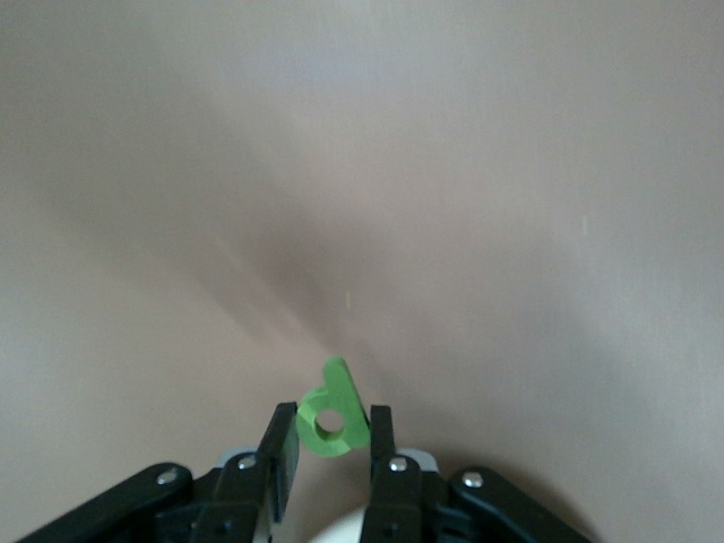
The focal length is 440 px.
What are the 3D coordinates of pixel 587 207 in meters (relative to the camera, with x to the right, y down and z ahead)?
(0.089, -0.026, 0.174)

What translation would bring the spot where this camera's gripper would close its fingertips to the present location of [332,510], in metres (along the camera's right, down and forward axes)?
(-0.007, 0.066, 0.067)

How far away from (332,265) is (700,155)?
15.1 centimetres

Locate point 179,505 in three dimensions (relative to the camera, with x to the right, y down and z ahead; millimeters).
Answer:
(-45, 56, 105)

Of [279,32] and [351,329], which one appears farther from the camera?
[351,329]

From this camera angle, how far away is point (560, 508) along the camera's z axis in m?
0.213

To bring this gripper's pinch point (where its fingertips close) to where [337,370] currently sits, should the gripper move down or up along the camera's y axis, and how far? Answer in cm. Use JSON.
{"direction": "up", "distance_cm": 2.7}

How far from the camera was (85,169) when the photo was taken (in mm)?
198

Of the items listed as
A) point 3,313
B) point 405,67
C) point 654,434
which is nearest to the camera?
point 405,67

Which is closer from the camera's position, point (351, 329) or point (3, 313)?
point (351, 329)

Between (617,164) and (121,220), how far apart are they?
8.46 inches

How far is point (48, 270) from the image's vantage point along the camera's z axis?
216 millimetres

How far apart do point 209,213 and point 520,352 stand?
15.2 cm

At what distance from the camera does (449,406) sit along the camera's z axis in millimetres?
206

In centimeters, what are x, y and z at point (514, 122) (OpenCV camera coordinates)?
(5.8, -5.9, 16.9)

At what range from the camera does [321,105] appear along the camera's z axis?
0.177m

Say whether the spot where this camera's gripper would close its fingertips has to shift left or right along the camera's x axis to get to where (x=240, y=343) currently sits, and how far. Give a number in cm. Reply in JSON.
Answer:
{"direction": "left", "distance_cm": 5.0}

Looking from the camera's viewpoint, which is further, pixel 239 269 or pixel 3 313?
pixel 3 313

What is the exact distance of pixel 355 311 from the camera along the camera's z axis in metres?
0.200

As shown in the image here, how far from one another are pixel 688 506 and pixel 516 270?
0.142m

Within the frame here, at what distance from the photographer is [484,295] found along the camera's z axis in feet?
0.623

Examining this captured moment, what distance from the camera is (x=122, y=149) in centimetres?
19.4

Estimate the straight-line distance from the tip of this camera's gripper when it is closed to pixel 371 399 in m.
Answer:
0.049

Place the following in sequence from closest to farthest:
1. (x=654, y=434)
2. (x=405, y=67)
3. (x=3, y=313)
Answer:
(x=405, y=67) < (x=654, y=434) < (x=3, y=313)

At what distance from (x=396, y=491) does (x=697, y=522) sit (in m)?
0.191

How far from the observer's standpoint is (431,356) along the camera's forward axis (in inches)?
7.91

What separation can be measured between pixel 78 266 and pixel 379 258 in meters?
0.148
